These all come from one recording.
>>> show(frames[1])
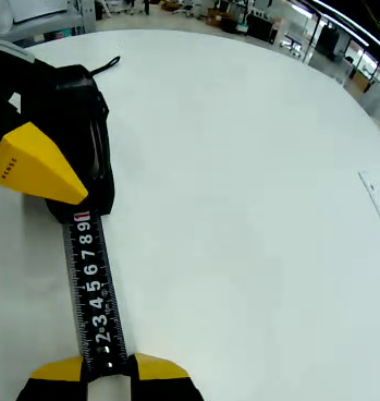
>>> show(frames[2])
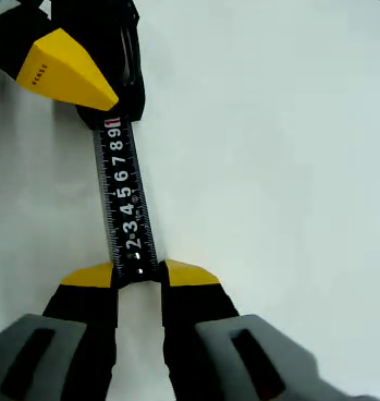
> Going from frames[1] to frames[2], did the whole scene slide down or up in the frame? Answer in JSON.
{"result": "up"}
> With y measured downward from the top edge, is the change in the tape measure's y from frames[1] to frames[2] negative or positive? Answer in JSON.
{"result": "negative"}
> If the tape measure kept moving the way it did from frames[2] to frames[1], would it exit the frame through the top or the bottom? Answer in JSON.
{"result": "the bottom"}
